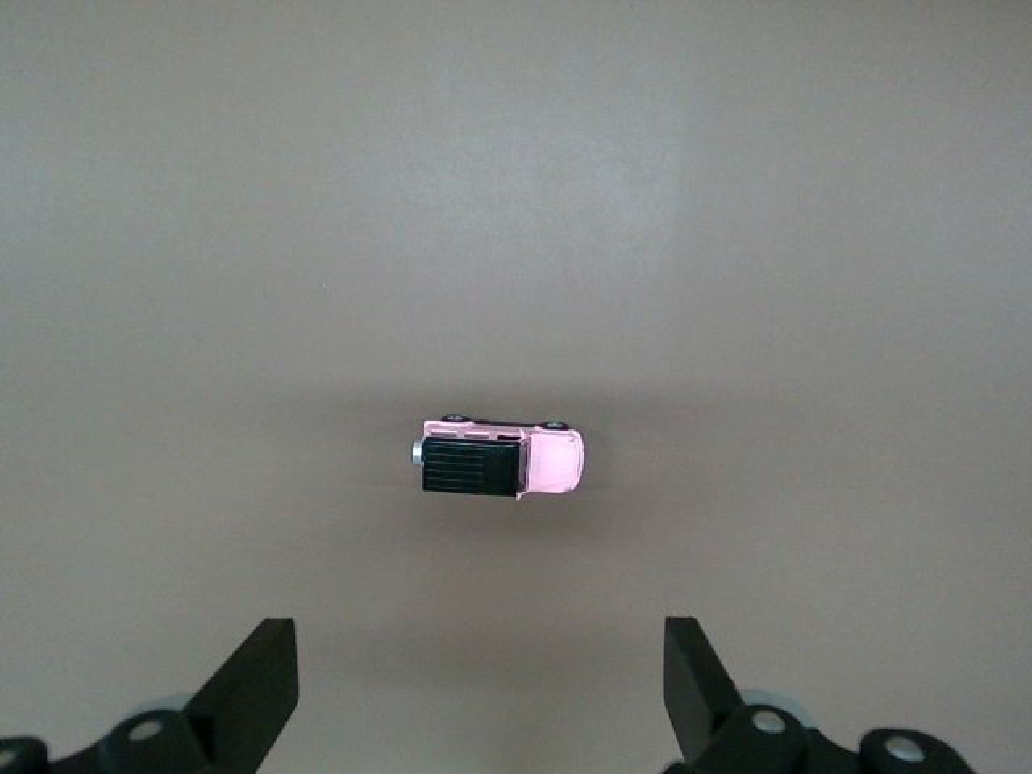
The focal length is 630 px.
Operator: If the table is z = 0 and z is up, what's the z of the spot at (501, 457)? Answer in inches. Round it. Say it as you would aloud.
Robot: two inches
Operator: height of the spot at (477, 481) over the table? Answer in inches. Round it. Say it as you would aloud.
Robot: two inches
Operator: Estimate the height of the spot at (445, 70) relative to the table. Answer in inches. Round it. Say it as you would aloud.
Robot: zero inches
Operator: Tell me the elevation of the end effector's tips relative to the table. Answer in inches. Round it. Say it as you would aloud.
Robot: fourteen inches
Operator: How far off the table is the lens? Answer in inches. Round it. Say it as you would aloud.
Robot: twenty inches
